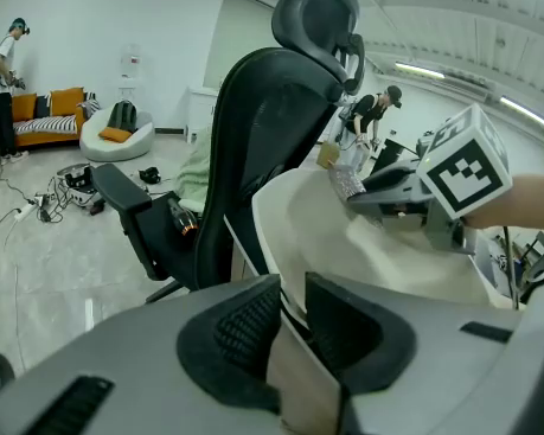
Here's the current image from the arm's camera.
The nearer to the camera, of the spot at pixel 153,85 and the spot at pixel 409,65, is the spot at pixel 153,85.
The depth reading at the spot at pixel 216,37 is 190 cm.
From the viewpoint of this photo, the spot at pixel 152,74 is 181 cm away.
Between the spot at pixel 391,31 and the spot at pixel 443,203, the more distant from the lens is the spot at pixel 391,31.
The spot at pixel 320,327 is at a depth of 11 cm.
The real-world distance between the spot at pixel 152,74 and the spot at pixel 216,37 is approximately 114 cm.
